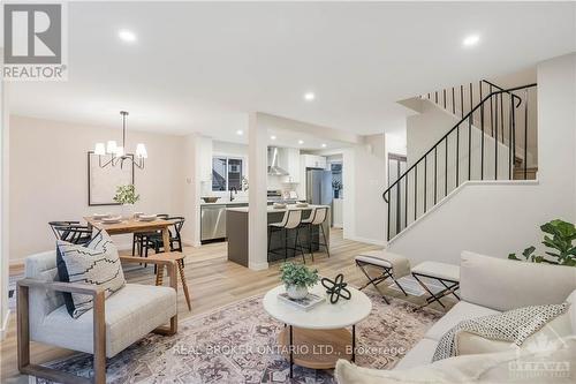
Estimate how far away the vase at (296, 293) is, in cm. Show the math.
Opposite edges: (285, 292), (308, 292)
Real span ~ 17.0 cm
Span in pixels = 308 - 285 = 23 px
Focal length ~ 280 px
Distance from the camera = focal length * real span / span in pixels = 280 * 17.0 / 23 = 207.0 cm
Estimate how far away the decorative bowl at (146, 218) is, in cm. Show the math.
Opposite edges: (138, 218), (157, 217)
Real span ~ 29.1 cm
Span in pixels = sqrt((157 - 138)**2 + (218 - 217)**2) = 19 px
Distance from the camera = focal length * real span / span in pixels = 280 * 29.1 / 19 = 428.8 cm
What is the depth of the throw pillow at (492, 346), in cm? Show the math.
Opposite edges: (456, 346), (571, 324)
Real span ~ 38.3 cm
Span in pixels = sqrt((571 - 456)**2 + (346 - 324)**2) = 117 px
Distance from the camera = focal length * real span / span in pixels = 280 * 38.3 / 117 = 91.7 cm
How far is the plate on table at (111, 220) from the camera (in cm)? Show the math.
Opposite edges: (101, 220), (122, 219)
Real span ~ 29.6 cm
Span in pixels = sqrt((122 - 101)**2 + (220 - 219)**2) = 21 px
Distance from the camera = focal length * real span / span in pixels = 280 * 29.6 / 21 = 394.7 cm
